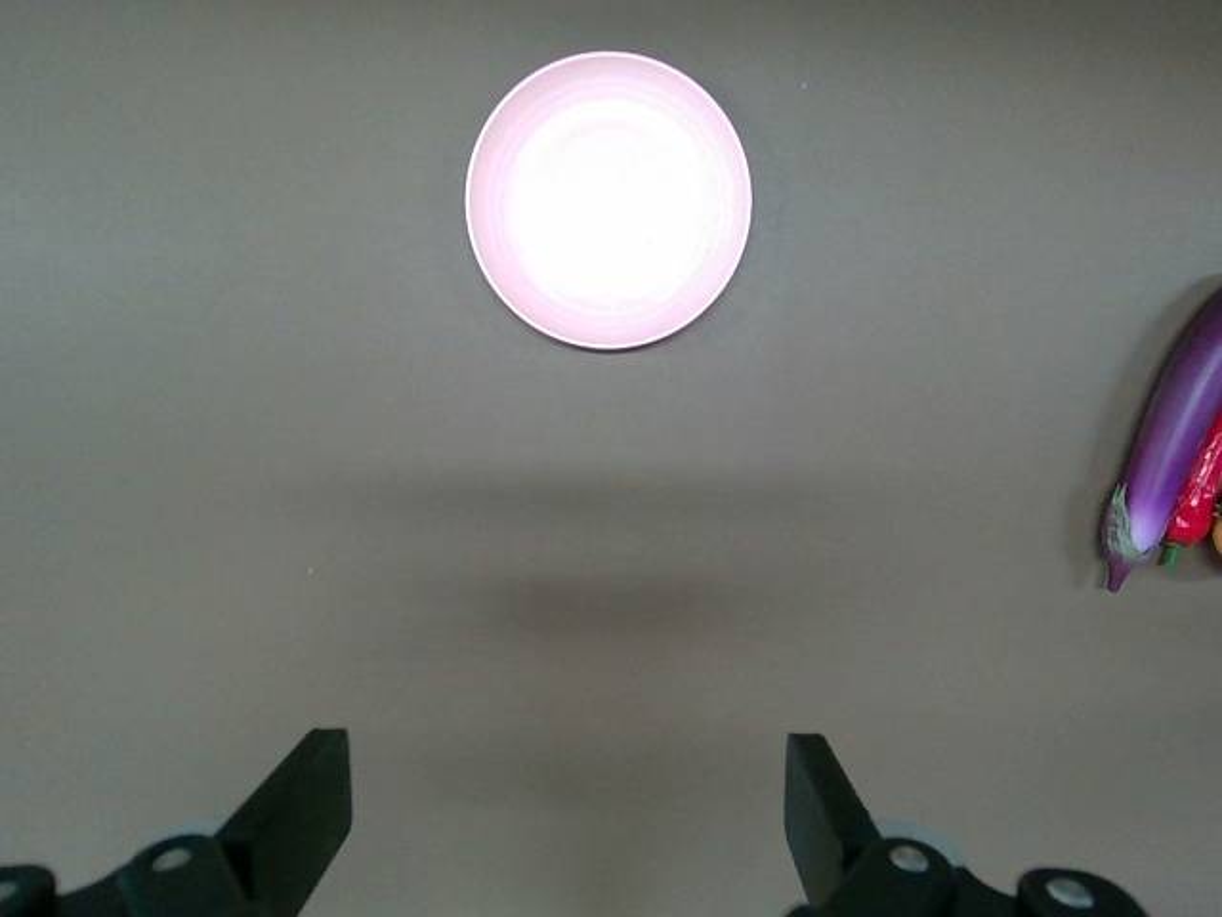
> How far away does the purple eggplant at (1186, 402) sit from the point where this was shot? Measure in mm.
520 mm
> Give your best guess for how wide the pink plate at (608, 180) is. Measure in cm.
19.7 cm
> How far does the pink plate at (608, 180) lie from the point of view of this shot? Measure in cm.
52.1 cm
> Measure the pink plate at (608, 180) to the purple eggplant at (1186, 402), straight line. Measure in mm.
439 mm
